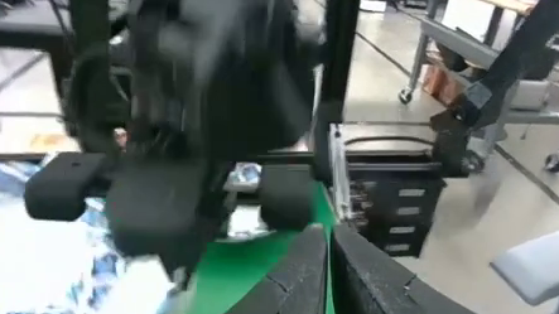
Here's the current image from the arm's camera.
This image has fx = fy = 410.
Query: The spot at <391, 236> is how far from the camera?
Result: Its depth is about 0.78 meters.
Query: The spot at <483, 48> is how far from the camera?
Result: Its depth is about 2.56 meters.
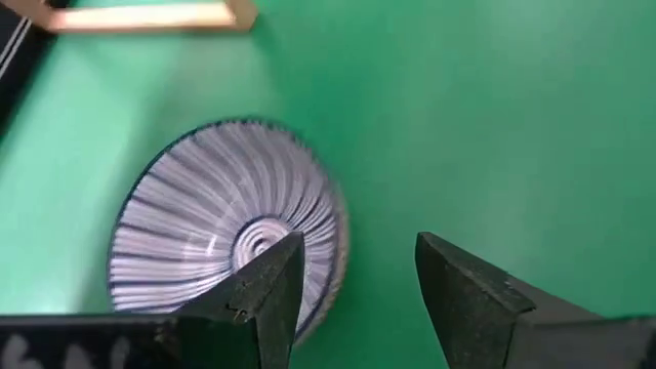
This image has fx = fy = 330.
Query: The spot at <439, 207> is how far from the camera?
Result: Its depth is about 0.18 meters.
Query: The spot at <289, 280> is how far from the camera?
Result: Its depth is about 0.08 meters.
